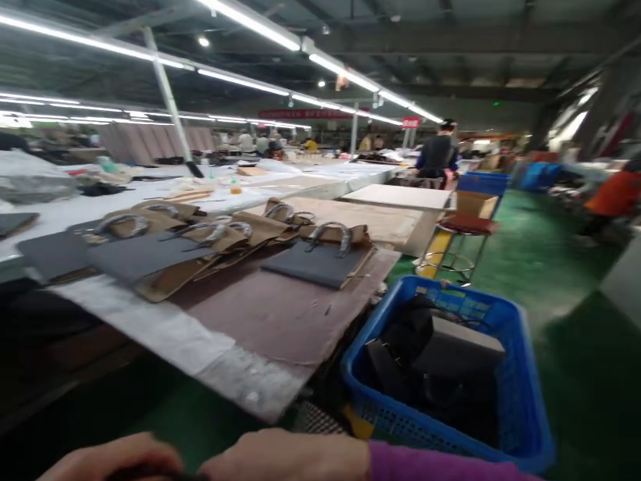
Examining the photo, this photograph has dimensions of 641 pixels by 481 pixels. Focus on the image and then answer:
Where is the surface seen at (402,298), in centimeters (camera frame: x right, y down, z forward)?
(40.8, 38.0, 119.1)

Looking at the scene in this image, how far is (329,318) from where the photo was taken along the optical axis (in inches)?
18.69

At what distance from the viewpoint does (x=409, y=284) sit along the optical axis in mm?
1159

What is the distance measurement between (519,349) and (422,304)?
0.419 m

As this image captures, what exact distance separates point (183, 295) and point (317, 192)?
1.476m

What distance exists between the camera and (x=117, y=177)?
5.955 feet

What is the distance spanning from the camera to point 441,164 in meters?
2.700

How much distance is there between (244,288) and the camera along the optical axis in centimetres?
57.7

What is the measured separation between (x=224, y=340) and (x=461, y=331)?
74.0 cm

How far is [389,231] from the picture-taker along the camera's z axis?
35.91 inches

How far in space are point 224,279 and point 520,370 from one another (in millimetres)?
970

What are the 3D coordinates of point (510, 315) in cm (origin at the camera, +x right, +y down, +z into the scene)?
(77.8, 40.8, 95.4)

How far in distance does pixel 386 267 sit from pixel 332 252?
6.35 inches

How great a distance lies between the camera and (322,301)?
528 millimetres

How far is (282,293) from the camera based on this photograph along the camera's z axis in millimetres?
555

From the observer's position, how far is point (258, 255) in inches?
28.96

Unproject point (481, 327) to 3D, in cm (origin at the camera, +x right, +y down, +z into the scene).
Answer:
(76.2, 54.2, 110.8)
